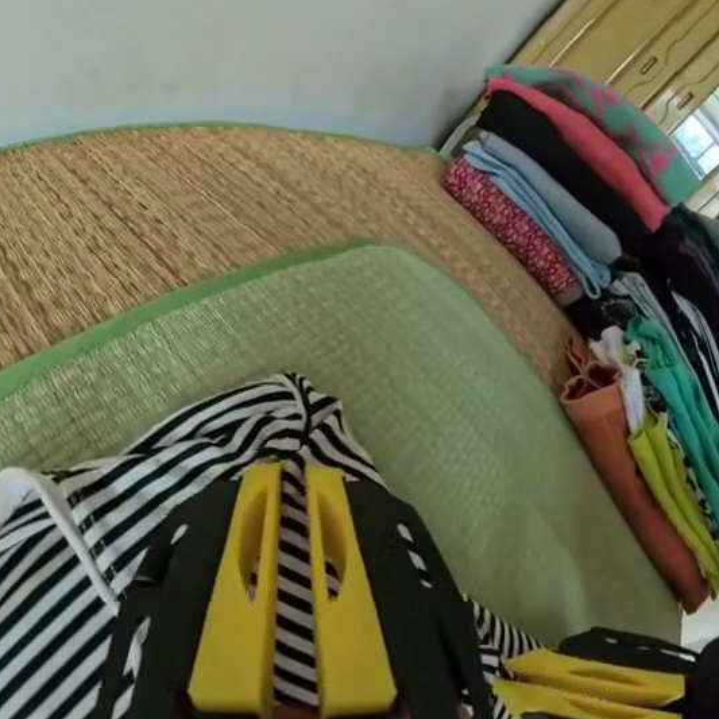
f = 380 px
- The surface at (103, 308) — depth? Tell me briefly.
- It's roughly 22.2 centimeters from the lens.
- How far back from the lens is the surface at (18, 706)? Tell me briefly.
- 6.7 centimeters or so.
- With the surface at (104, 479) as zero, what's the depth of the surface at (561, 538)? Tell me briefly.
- The surface at (561, 538) sits 20.0 centimeters further back.
